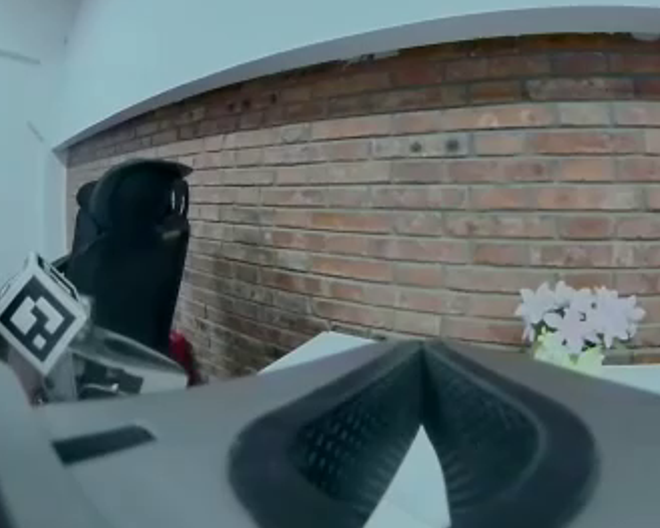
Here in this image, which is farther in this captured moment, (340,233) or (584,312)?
(340,233)

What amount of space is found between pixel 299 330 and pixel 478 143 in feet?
2.302

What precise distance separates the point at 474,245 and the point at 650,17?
1.955 feet

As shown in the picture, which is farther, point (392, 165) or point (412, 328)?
point (412, 328)

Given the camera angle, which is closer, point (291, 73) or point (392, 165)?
point (392, 165)

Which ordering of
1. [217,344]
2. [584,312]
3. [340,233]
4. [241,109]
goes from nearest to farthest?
1. [584,312]
2. [340,233]
3. [241,109]
4. [217,344]

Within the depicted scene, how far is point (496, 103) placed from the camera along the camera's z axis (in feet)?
1.662

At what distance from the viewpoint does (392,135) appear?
25.79 inches

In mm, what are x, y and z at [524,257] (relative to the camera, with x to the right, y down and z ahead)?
(396, 3, 546)

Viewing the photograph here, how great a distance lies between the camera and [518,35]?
16.12 inches

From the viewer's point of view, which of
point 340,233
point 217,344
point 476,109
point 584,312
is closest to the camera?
point 584,312

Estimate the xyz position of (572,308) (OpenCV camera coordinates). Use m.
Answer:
(0.357, 0.087, 0.372)

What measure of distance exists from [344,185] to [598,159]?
59.5cm

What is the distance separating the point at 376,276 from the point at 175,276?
23.34 inches

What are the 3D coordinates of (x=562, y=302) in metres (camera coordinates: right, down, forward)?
(0.354, 0.078, 0.391)

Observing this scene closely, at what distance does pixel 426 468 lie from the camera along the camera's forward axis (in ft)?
1.202

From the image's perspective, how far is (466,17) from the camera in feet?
1.285

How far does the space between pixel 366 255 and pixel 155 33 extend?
3.834 feet

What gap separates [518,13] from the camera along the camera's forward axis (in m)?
0.342

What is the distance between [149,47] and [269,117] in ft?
2.209

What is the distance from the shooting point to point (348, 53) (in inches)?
23.94

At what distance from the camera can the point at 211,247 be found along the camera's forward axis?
109.2 cm

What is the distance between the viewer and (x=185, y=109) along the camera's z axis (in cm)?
109.8
